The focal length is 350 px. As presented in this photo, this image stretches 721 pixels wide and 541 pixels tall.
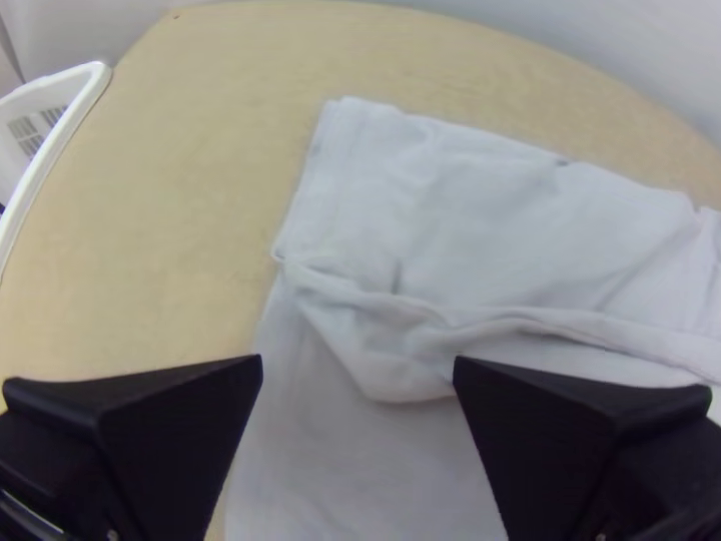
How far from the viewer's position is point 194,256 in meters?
0.161

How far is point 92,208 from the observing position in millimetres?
169

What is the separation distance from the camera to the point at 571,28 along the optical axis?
270 mm

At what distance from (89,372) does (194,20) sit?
34.3 cm

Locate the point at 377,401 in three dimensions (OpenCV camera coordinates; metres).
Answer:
(0.007, 0.056, 0.140)

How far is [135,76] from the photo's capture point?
0.223 m

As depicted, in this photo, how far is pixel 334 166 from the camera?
0.186 meters

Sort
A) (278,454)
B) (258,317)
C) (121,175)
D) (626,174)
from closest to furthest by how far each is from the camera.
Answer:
(278,454) < (258,317) < (121,175) < (626,174)

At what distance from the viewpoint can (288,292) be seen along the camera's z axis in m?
0.156

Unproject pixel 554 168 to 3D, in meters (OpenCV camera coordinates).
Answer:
(0.130, -0.069, 0.199)

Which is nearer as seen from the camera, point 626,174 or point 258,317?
point 258,317

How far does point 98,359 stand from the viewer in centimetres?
13.6

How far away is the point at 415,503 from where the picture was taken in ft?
0.403

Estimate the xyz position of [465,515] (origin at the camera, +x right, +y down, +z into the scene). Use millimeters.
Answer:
(47, 109, 121)

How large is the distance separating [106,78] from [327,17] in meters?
0.216

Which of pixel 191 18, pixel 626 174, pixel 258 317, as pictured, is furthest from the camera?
pixel 191 18

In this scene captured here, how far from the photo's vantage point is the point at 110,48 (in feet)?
1.014

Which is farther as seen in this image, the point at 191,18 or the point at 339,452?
the point at 191,18

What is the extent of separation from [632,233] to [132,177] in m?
0.337

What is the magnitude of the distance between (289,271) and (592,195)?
0.666 ft

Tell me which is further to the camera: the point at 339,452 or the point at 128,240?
the point at 128,240

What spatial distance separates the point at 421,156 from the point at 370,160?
0.030 meters

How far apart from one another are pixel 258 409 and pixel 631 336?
192 mm
